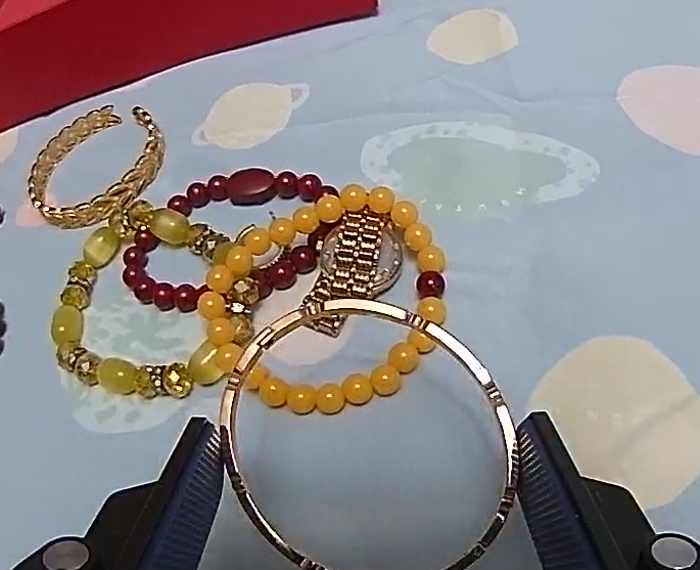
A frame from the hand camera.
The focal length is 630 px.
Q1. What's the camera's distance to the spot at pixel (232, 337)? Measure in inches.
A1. Measured from the camera, the spot at pixel (232, 337) is 6.7 in away.

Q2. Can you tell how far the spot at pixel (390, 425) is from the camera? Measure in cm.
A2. Looking through the camera, the spot at pixel (390, 425) is about 15.2 cm away.

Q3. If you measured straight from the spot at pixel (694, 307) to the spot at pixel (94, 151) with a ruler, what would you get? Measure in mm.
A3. The real-world distance between the spot at pixel (694, 307) and the spot at pixel (94, 151) is approximately 219 mm.

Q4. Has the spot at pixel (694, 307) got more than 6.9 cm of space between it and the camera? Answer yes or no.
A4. Yes.

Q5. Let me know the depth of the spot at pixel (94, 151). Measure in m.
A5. The z-distance from the camera to the spot at pixel (94, 151) is 0.236 m.

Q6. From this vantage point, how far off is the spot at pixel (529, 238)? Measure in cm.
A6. The spot at pixel (529, 238) lies at roughly 17.2 cm from the camera.

